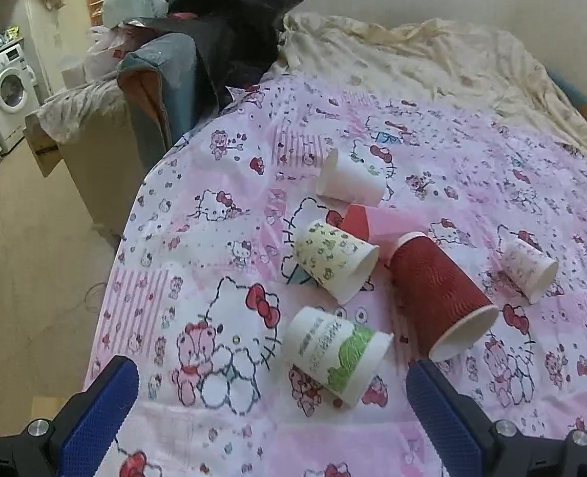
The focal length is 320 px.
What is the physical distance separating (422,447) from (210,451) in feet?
0.625

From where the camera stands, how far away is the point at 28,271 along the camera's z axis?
0.942m

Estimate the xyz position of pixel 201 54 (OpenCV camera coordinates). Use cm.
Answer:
(-15.8, -34.0, 48.6)

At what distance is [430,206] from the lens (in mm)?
457

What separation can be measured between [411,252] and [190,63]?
443mm

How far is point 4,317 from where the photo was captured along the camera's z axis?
0.799 meters

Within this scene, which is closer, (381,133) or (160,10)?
(381,133)

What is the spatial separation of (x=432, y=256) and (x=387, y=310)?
76 mm

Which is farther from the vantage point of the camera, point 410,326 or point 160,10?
point 160,10

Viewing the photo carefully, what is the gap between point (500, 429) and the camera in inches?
2.37

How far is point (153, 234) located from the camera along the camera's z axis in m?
0.357

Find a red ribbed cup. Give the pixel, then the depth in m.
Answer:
(438,289), 0.276 m

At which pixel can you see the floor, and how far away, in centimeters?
(28, 258), 98.2 centimeters

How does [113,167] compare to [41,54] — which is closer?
[113,167]

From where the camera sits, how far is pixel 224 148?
0.435m

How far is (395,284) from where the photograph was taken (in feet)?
1.152

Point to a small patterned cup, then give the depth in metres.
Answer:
(528, 263), 0.326 metres

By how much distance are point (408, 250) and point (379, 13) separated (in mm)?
1426

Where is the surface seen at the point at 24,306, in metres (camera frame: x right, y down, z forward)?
(-1.001, 0.228, 0.841)

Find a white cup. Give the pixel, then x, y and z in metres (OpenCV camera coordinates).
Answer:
[349, 179], at (0.072, -0.077, 0.399)

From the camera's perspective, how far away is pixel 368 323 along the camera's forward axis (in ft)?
1.031

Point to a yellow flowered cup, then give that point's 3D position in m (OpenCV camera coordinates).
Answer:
[336, 258], at (0.041, 0.018, 0.294)

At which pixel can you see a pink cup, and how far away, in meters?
(377, 219), 0.337 meters
